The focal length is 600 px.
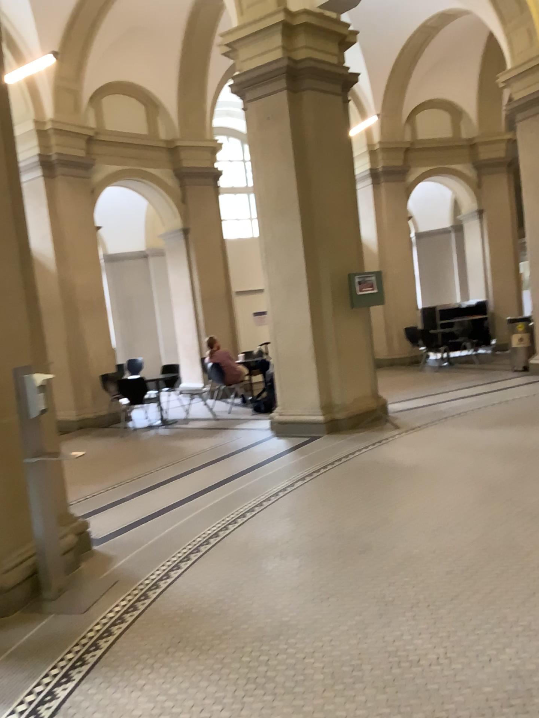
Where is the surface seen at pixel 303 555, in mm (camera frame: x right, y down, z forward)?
(196, 1193, 3607)

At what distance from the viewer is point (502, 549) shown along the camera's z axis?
337cm

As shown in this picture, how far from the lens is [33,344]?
392cm

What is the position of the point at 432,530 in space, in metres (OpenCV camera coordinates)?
(1.01, 1.09, 3.77)

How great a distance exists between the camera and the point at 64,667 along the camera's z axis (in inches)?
106

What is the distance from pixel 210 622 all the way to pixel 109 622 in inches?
21.4

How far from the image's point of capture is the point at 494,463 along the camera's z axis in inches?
196

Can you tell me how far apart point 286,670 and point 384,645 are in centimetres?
44

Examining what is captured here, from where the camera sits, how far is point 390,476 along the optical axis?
4953mm

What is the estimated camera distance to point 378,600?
2.97 metres

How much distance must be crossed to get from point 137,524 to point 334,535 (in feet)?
5.06

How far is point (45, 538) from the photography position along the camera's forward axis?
11.3ft

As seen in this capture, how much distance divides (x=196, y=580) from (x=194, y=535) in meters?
0.71

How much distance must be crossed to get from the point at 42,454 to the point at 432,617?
94.8 inches

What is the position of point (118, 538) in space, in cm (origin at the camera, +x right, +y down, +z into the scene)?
(-108, 129, 425)

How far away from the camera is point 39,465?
135 inches

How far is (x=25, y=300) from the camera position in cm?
382
